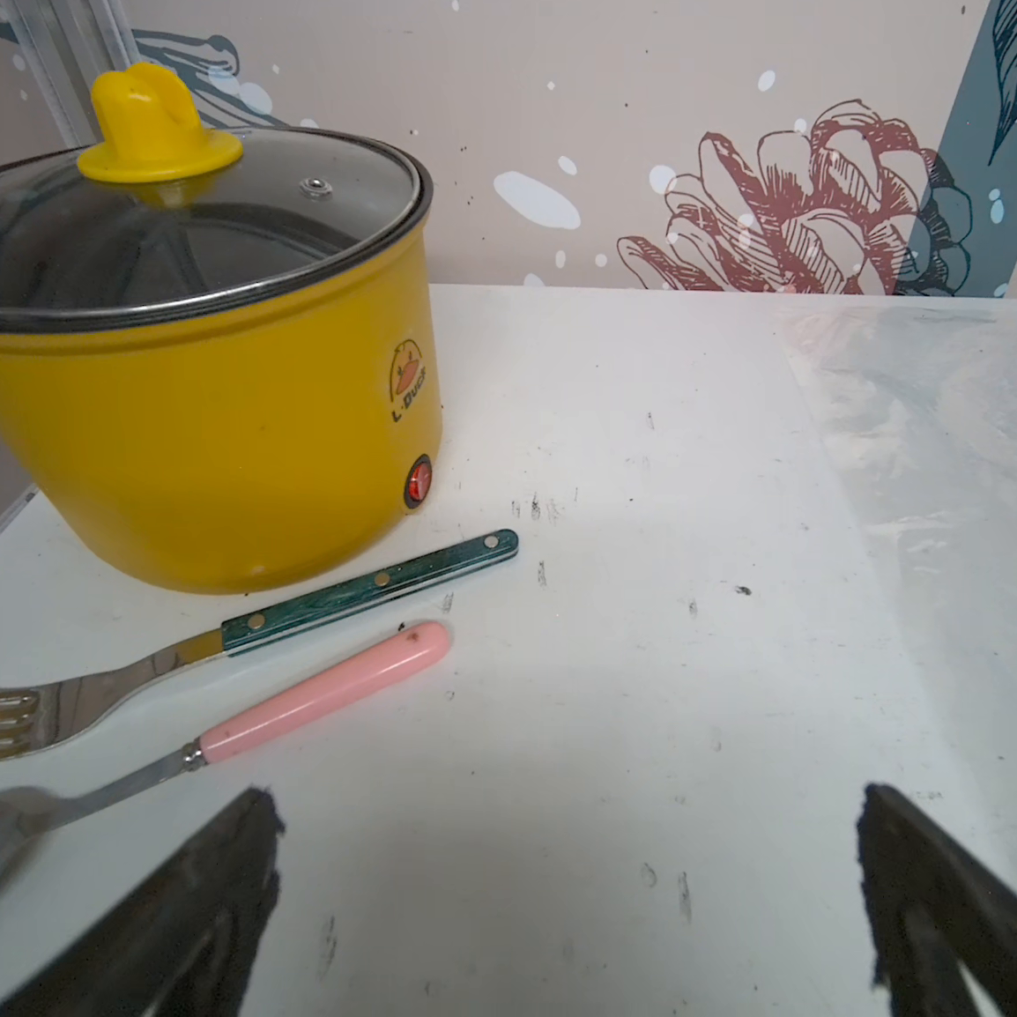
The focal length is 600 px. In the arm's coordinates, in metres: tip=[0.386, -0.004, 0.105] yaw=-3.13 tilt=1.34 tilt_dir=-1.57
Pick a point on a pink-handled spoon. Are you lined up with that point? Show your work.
Pink-handled spoon: pixel (134, 783)
Spot straight below the gripper: (555, 977)
Error right in the image ≈ -0.133 m
Error up in the image ≈ 0.046 m
Image right, in the arm's axes = (cos(yaw), sin(yaw)) = (cos(-3.13), sin(-3.13)) = (-1.000, -0.012)
Image up, in the arm's axes = (-sin(yaw), cos(yaw)) = (0.012, -1.000)
Move = error right * image right + error up * image up = -0.133 * (-1.000, -0.012) + 0.046 * (0.012, -1.000) = (0.134, -0.044) m
New position = tip + move = (0.386, -0.004) + (0.134, -0.044) = (0.520, -0.048) m
Distance to move = sqrt(0.134^2 + (-0.044)^2) = 0.141 m
Lined up (within 0.02 m)? 0.141 >= 0.02, so no
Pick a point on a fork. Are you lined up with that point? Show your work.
Fork: pixel (88, 692)
Spot straight below the gripper: (555, 977)
Error right in the image ≈ -0.164 m
Error up in the image ≈ 0.075 m
Image right, in the arm's axes = (cos(yaw), sin(yaw)) = (cos(-3.13), sin(-3.13)) = (-1.000, -0.012)
Image up, in the arm's axes = (-sin(yaw), cos(yaw)) = (0.012, -1.000)
Move = error right * image right + error up * image up = -0.164 * (-1.000, -0.012) + 0.075 * (0.012, -1.000) = (0.165, -0.073) m
New position = tip + move = (0.386, -0.004) + (0.165, -0.073) = (0.551, -0.077) m
Distance to move = sqrt(0.165^2 + (-0.073)^2) = 0.180 m
Lined up (within 0.02 m)? 0.180 >= 0.02, so no
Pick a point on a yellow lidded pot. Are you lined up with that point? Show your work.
Yellow lidded pot: pixel (197, 399)
Spot straight below the gripper: (555, 977)
Error right in the image ≈ -0.106 m
Error up in the image ≈ 0.106 m
Image right, in the arm's axes = (cos(yaw), sin(yaw)) = (cos(-3.13), sin(-3.13)) = (-1.000, -0.012)
Image up, in the arm's axes = (-sin(yaw), cos(yaw)) = (0.012, -1.000)
Move = error right * image right + error up * image up = -0.106 * (-1.000, -0.012) + 0.106 * (0.012, -1.000) = (0.107, -0.105) m
New position = tip + move = (0.386, -0.004) + (0.107, -0.105) = (0.493, -0.109) m
Distance to move = sqrt(0.107^2 + (-0.105)^2) = 0.150 m
Lined up (within 0.02 m)? 0.150 >= 0.02, so no
